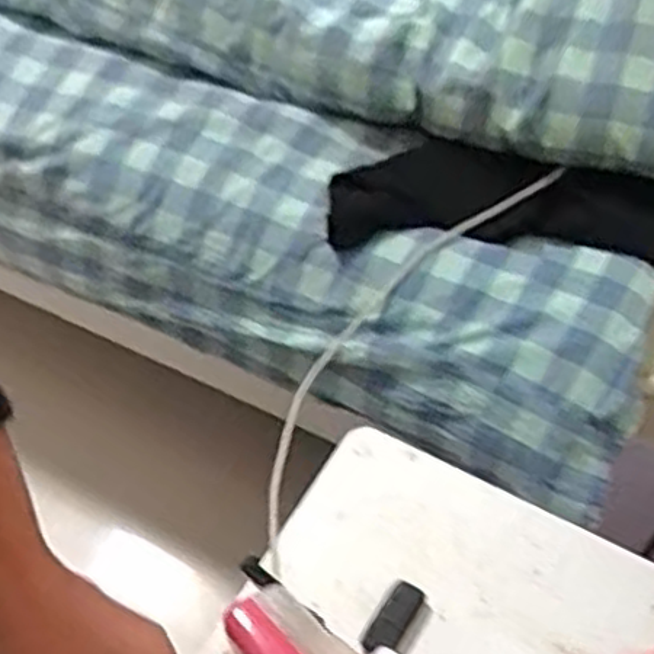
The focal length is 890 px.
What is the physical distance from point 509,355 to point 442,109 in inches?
8.72

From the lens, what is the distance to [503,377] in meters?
0.691

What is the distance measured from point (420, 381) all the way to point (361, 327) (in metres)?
0.069

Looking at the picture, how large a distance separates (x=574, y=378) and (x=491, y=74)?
0.263m

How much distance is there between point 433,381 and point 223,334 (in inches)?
8.52

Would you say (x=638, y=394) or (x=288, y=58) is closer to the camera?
(x=638, y=394)

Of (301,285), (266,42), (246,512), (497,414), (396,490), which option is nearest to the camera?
(396,490)

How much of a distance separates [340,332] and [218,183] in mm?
172

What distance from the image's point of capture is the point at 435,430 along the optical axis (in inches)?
28.74

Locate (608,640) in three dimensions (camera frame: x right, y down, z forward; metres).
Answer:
(0.186, 0.206, 0.548)

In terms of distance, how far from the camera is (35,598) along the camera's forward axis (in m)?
0.363

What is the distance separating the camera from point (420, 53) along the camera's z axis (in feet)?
2.579

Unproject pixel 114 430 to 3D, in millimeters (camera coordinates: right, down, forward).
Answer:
(-262, 133, 1118)

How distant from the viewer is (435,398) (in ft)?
2.350

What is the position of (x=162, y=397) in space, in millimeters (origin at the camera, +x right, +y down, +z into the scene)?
(-203, 92, 1127)

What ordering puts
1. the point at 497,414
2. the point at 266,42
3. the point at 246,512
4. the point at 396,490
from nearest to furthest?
the point at 396,490, the point at 497,414, the point at 266,42, the point at 246,512

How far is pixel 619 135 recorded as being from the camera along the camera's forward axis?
2.432ft

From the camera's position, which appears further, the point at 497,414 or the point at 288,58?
the point at 288,58

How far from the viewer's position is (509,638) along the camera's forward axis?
1.814 ft

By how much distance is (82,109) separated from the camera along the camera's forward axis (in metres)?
0.871

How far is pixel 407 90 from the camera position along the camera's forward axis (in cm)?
79.1

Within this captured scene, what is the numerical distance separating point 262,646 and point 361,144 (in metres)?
0.481
